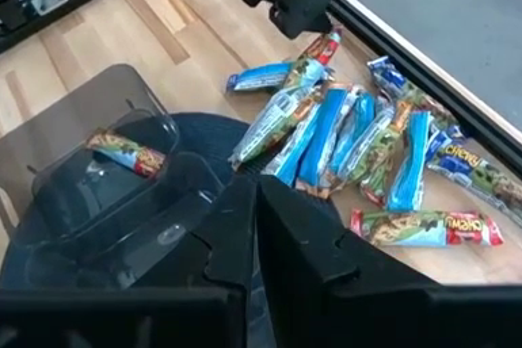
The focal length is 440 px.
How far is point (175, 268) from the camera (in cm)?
6.3
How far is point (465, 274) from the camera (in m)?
0.408
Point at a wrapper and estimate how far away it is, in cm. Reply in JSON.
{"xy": [426, 228], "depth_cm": 41.7}
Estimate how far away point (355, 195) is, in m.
0.459
